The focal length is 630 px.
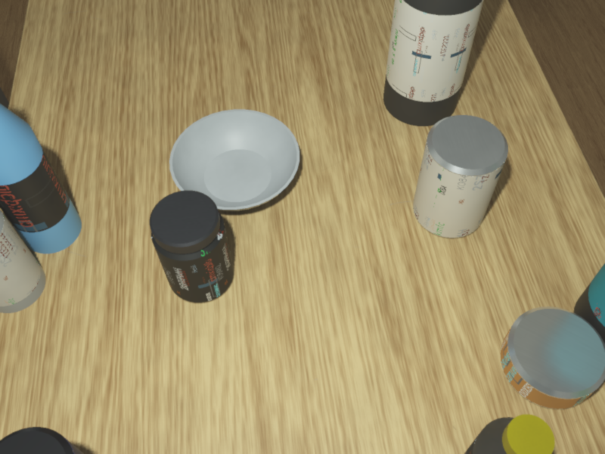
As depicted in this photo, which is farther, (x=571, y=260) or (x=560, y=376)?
(x=571, y=260)

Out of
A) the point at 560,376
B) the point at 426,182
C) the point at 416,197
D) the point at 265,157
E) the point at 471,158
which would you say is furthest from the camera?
the point at 265,157

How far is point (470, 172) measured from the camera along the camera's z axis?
22.09 inches

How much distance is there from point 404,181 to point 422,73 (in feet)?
0.382

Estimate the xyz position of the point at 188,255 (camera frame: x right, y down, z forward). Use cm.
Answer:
(-9.8, 2.4, 54.2)

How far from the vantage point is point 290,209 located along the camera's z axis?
674 millimetres

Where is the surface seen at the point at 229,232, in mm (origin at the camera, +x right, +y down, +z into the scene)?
(-76, 6, 660)

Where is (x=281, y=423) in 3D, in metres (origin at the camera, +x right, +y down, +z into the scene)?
(-0.018, 0.170, 0.548)

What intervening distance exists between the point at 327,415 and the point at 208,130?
34.0cm

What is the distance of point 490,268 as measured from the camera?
0.630 metres

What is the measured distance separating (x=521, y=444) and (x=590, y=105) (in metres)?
1.734

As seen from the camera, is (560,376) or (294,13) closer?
(560,376)

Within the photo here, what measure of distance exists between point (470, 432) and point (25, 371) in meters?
0.402

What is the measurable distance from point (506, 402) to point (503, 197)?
0.742 feet

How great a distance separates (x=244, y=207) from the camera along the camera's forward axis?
63.4 centimetres

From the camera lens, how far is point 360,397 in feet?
1.836

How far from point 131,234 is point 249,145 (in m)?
0.165

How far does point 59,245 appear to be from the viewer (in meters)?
0.644

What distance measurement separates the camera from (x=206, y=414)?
55.4 cm

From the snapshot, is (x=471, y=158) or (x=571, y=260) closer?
(x=471, y=158)

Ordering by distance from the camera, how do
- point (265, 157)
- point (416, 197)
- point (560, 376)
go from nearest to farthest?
point (560, 376) → point (416, 197) → point (265, 157)

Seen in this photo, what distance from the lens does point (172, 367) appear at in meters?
0.578

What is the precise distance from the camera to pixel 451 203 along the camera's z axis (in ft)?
1.968
